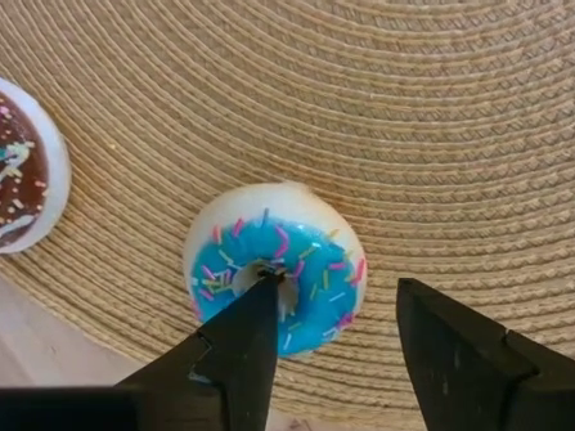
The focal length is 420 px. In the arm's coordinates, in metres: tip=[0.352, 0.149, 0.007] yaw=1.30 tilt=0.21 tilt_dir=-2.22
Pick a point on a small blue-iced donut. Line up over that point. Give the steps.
Small blue-iced donut: at (309, 296)
Spot straight below the gripper: (347, 301)
Offset right in the image ≈ -0.008 m
Offset up in the image ≈ 0.004 m
Image right, in the arm's axes = (cos(yaw), sin(yaw)) = (cos(1.30), sin(1.30)) = (0.267, 0.964)
Image up, in the arm's axes = (-sin(yaw), cos(yaw)) = (-0.964, 0.267)
Move = offset right * image right + offset up * image up = -0.008 * (0.267, 0.964) + 0.004 * (-0.964, 0.267) = (-0.006, -0.007) m
Target = tip + move = (0.352, 0.149) + (-0.006, -0.007) = (0.346, 0.142) m
Length of the move = sqrt((-0.006)^2 + (-0.007)^2) = 0.009 m
Lined up already (within 0.02 m)? 0.009 < 0.02, so yes
